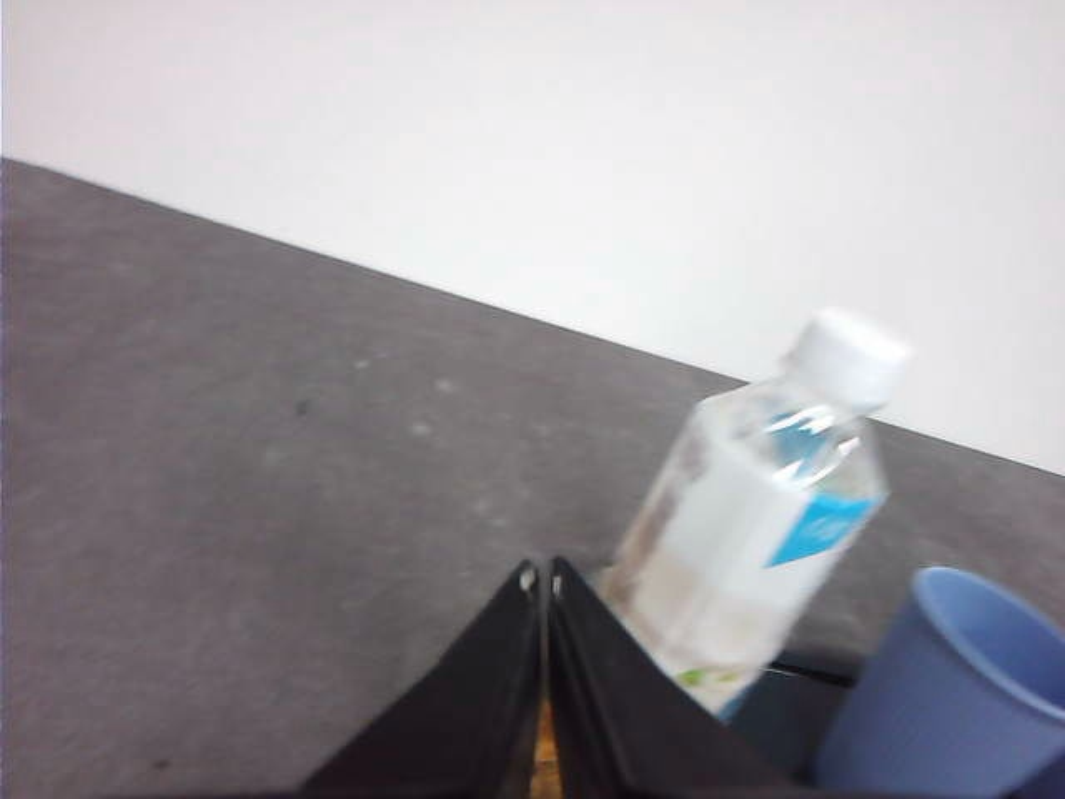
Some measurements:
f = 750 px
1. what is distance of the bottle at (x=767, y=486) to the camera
The depth is 22.0 cm.
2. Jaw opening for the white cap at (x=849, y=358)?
Around 3.0 cm, I'd say.
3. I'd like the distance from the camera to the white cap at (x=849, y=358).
I'd say 21.8 cm.
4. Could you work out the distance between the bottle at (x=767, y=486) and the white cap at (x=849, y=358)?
That's roughly 4.4 cm.
